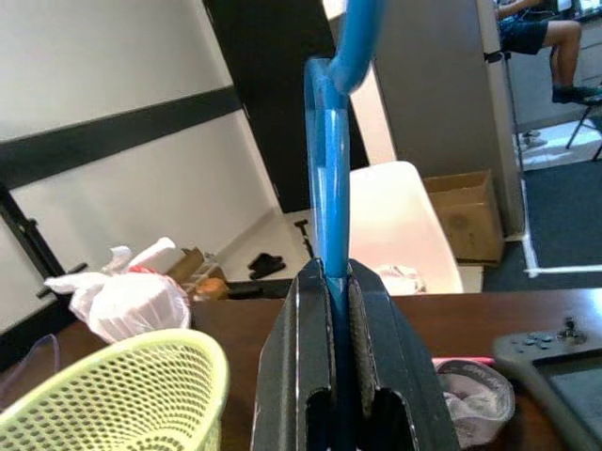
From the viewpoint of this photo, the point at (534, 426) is 302 mm away.
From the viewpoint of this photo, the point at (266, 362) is 74 mm away.
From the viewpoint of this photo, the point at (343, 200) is 91 mm away.
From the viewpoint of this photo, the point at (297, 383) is 64 mm away.
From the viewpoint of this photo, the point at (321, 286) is 86 mm away.
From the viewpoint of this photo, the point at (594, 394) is 286 mm away.
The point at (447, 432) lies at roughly 60 mm from the camera.
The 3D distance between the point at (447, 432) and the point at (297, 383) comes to 25 mm.
